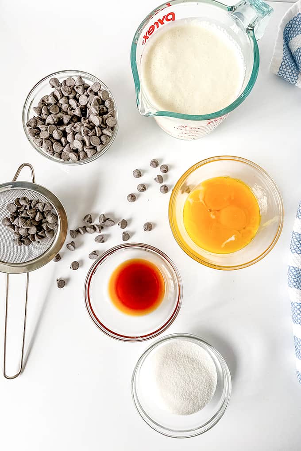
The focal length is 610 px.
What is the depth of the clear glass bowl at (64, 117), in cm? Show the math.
Edge pixels: (21, 117), (117, 117)
Real size ~ 9.7 cm
Size in the image = 117 - 21 = 96 px
Depth = focal length * real size / size in the image = 610 * 9.7 / 96 = 61.6 cm
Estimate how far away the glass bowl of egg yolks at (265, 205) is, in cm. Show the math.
Edge pixels: (168, 213), (284, 213)
Real size ~ 11.6 cm
Size in the image = 284 - 168 = 116 px
Depth = focal length * real size / size in the image = 610 * 11.6 / 116 = 61.0 cm
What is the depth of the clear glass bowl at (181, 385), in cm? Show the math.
Edge pixels: (181, 333), (181, 438)
Real size ~ 10.5 cm
Size in the image = 438 - 333 = 105 px
Depth = focal length * real size / size in the image = 610 * 10.5 / 105 = 61.0 cm
